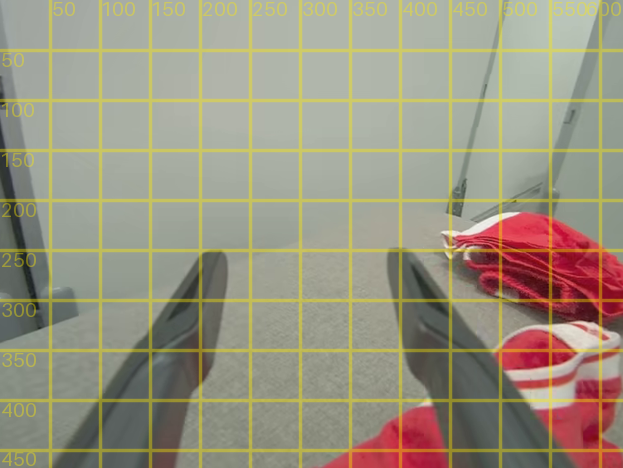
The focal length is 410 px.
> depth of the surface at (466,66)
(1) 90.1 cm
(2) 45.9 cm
(1)
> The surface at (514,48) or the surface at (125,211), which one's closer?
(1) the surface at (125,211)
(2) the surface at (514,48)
(1)
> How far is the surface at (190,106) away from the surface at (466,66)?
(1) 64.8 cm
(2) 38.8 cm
(1)
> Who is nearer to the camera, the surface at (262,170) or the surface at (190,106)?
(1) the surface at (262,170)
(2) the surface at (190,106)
(2)
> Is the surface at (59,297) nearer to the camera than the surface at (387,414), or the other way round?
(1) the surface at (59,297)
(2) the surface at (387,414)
(2)
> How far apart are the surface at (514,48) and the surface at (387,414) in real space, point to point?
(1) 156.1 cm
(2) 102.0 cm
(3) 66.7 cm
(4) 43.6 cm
(2)
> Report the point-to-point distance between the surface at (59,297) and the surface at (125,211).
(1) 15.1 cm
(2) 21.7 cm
(1)
